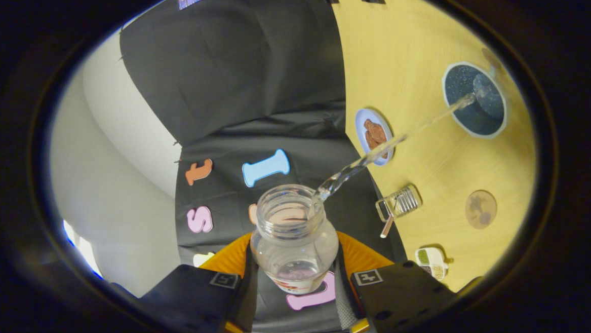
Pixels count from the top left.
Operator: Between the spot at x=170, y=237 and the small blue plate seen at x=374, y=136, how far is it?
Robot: Best guess: 2.707 m.
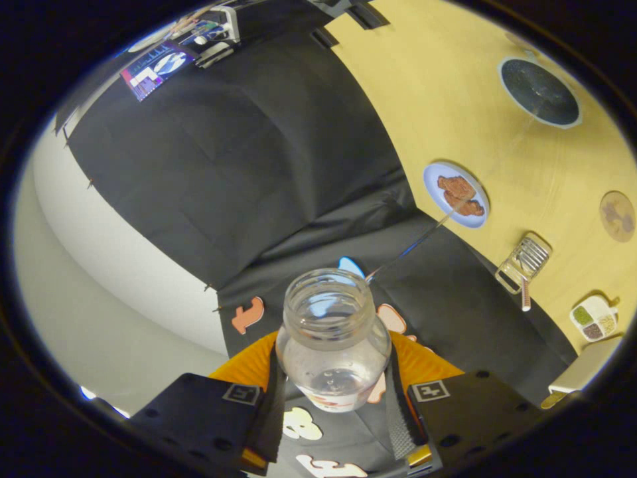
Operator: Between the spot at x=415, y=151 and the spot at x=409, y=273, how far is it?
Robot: Best guess: 0.458 m.
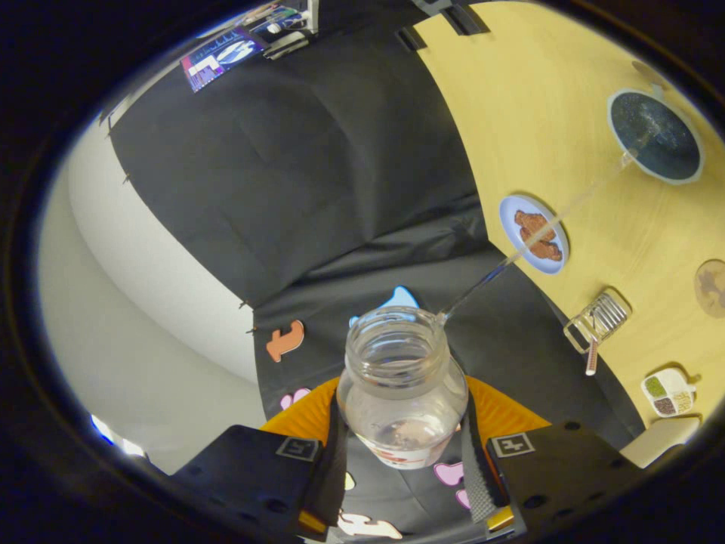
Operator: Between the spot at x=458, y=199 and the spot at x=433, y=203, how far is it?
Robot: Best guess: 0.121 m.
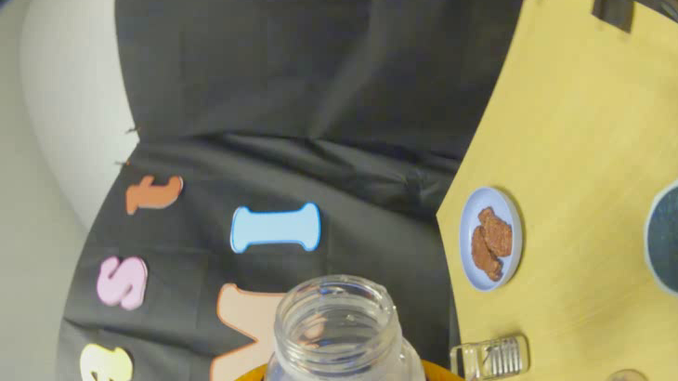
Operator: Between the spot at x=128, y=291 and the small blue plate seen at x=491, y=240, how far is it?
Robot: Best guess: 0.986 m.
